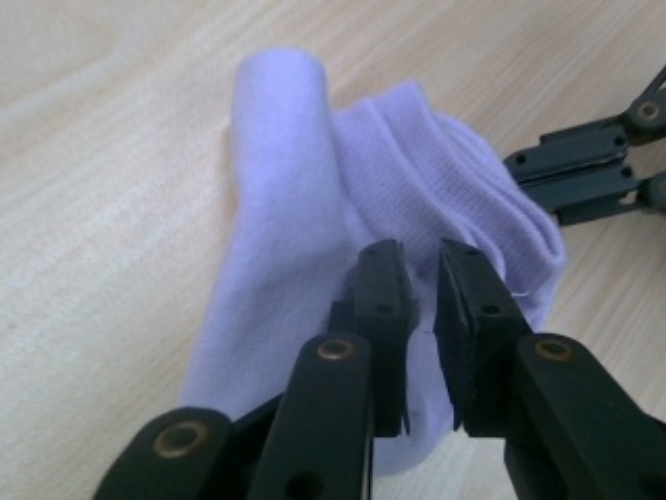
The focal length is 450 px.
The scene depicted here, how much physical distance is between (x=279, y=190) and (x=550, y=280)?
72 mm

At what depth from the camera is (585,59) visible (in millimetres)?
181

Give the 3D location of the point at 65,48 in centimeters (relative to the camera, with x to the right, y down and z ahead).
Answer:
(-6.6, -5.0, 11.8)

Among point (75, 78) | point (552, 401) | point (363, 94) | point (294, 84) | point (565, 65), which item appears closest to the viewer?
point (552, 401)

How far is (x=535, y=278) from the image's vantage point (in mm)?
113

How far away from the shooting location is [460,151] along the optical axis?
11.0 centimetres

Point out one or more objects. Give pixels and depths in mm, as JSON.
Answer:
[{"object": "sock", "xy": [288, 209], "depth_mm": 98}]

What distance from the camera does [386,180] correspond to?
0.106 m

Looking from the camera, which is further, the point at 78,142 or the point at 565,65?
the point at 565,65

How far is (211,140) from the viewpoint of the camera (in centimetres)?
12.6

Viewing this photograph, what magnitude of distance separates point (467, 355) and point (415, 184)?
0.146 feet

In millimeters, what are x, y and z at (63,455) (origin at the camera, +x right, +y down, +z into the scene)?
(-59, 45, 104)

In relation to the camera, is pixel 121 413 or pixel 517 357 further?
pixel 121 413

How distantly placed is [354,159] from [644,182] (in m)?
0.082

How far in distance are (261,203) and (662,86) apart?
0.123 m

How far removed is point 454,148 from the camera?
108 millimetres

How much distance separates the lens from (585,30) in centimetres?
18.5

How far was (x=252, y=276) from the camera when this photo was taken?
9.7 centimetres
